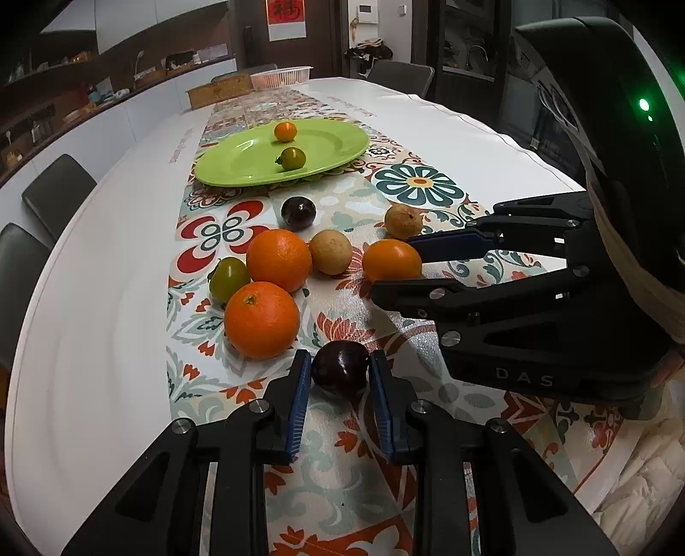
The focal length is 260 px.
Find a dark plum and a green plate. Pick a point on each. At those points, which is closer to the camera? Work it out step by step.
Dark plum: at (339, 374), depth ≈ 11.0 cm
Green plate: at (240, 158), depth ≈ 29.6 cm
Compare the depths: 11.0 < 29.6
Closer to the camera: dark plum
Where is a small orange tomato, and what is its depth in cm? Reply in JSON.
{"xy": [286, 131], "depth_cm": 30.4}
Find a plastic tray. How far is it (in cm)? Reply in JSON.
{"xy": [281, 78], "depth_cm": 77.4}
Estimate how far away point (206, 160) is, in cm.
27.6
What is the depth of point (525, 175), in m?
0.286
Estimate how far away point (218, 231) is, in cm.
21.0
